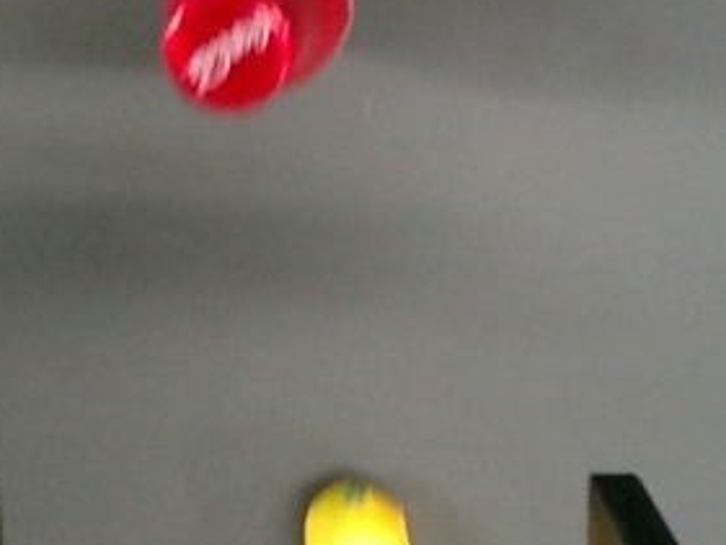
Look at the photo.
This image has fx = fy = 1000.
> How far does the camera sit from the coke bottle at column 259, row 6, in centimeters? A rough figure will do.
Approximately 19 cm
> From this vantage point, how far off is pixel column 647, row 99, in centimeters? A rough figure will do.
Approximately 39 cm
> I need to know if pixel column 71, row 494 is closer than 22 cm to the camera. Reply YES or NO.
NO
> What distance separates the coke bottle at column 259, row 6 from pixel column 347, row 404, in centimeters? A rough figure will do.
Approximately 26 cm
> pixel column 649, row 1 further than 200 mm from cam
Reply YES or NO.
YES
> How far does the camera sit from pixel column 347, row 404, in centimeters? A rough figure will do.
Approximately 43 cm
